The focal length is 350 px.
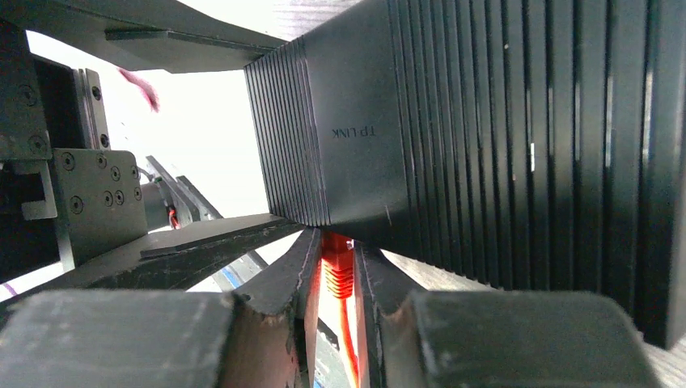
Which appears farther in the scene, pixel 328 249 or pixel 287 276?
pixel 328 249

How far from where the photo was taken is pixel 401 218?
0.096 metres

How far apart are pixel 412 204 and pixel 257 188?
6.71 inches

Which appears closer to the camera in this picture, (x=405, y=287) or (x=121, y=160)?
(x=405, y=287)

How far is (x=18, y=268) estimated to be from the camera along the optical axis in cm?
10.8

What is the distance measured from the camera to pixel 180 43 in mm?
120

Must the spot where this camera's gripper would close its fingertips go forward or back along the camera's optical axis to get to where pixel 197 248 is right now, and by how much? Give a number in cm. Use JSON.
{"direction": "back", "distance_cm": 2.9}

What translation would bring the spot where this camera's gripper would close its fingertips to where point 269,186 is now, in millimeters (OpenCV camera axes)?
(-29, -21, 1)

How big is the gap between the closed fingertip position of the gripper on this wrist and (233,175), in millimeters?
154

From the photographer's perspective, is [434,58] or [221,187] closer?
[434,58]

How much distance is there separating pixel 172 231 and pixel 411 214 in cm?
9.8

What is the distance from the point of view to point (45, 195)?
112 mm

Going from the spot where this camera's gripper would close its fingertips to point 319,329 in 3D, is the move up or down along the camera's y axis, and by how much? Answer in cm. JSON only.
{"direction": "down", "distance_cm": 7.1}

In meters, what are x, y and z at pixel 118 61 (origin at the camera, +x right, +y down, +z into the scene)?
(-0.088, -0.052, 0.135)

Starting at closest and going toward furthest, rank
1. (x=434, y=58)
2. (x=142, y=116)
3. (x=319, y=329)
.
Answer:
(x=434, y=58) → (x=319, y=329) → (x=142, y=116)

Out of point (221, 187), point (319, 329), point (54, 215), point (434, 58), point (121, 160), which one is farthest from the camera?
point (221, 187)

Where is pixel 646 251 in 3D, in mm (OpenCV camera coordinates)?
(49, 9, 56)

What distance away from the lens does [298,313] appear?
0.217 ft

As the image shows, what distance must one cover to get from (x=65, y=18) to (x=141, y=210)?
0.083 metres

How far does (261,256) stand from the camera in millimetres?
285

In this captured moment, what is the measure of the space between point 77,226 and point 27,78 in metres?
0.048

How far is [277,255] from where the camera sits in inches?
10.27

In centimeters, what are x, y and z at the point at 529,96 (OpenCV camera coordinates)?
(3.3, -1.8, 6.3)

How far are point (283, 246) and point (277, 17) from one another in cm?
14.9

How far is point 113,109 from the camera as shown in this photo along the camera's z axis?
64.7 cm

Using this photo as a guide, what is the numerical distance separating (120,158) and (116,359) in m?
0.142

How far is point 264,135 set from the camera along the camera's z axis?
0.467ft
